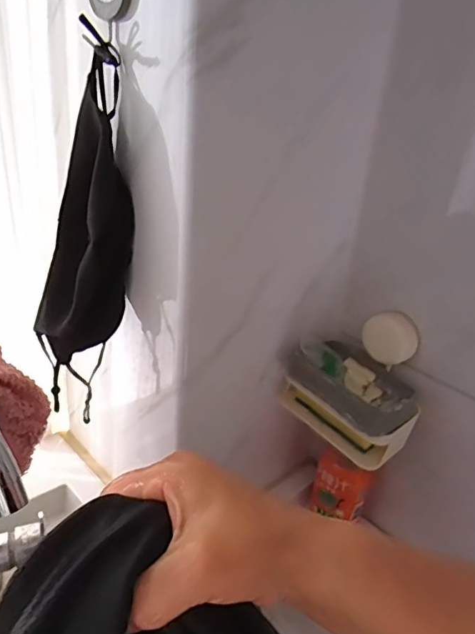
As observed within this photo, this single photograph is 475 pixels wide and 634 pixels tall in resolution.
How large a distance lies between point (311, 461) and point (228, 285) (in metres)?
0.32

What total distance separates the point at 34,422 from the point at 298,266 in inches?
12.05

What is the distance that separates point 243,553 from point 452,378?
0.36 meters

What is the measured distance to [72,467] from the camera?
2.103 ft

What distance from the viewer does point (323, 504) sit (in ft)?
1.96

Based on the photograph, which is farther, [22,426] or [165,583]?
[22,426]

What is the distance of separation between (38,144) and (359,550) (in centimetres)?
47.8

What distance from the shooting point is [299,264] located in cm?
54.5

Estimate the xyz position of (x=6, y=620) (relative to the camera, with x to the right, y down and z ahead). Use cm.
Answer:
(-9.2, 12.1, 20.1)

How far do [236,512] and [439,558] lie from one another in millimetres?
122

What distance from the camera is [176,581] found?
20.7 centimetres

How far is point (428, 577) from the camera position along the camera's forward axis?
0.857ft

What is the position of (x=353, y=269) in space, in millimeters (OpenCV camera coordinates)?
(133, -55, 577)

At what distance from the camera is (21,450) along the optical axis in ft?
1.24

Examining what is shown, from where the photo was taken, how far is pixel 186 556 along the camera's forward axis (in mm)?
212

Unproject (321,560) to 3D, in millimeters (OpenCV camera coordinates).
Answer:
(40, 115, 240)

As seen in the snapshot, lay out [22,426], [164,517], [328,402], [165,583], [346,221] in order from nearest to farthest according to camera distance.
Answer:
[165,583] → [164,517] → [22,426] → [328,402] → [346,221]

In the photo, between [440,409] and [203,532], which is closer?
[203,532]

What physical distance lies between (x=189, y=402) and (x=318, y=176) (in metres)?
0.27

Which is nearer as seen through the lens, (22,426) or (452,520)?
(22,426)

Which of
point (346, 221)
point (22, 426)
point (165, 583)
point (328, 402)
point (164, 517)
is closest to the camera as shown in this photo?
point (165, 583)

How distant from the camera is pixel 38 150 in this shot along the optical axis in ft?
1.69

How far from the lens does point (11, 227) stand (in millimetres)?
531
